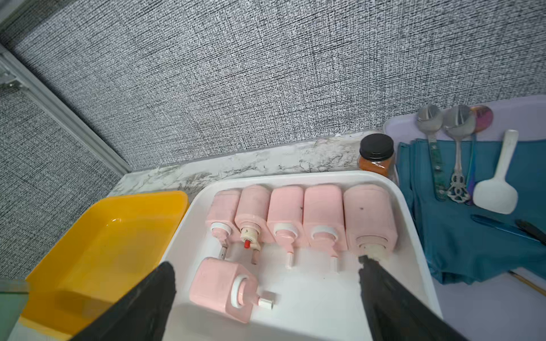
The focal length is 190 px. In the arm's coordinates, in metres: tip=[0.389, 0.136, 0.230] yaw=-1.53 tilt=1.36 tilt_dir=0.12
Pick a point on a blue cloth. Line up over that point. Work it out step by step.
Blue cloth: pixel (473, 236)
Spot straight below the gripper: below the image
Gap right in the image ≈ 0.199 m
Gap up in the image ≈ 0.089 m
Image right, in the arm's axes = (cos(yaw), sin(yaw)) = (cos(-1.53), sin(-1.53)) = (0.041, -0.999)
Image up, in the arm's axes = (-sin(yaw), cos(yaw)) = (0.999, 0.041)
Move = gap right × image right + gap up × image up = 0.199 × (0.041, -0.999) + 0.089 × (0.999, 0.041) = (0.097, -0.195) m
Goal = tip + move = (0.389, 0.136) + (0.097, -0.195) = (0.486, -0.059) m
Distance to move = √(0.097² + (-0.195)²) = 0.218 m
Lined up before the move (within 0.02 m)? 0.218 ≥ 0.02, so no
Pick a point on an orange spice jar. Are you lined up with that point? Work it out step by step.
Orange spice jar: pixel (376, 155)
Spot straight below the gripper: below the image
Gap right in the image ≈ 0.124 m
Gap up in the image ≈ 0.175 m
Image right, in the arm's axes = (cos(yaw), sin(yaw)) = (cos(-1.53), sin(-1.53)) = (0.041, -0.999)
Image up, in the arm's axes = (-sin(yaw), cos(yaw)) = (0.999, 0.041)
Move = gap right × image right + gap up × image up = 0.124 × (0.041, -0.999) + 0.175 × (0.999, 0.041) = (0.180, -0.117) m
Goal = tip + move = (0.389, 0.136) + (0.180, -0.117) = (0.569, 0.019) m
Distance to move = √(0.180² + (-0.117)²) = 0.215 m
Lined up (within 0.02 m)? 0.215 ≥ 0.02, so no
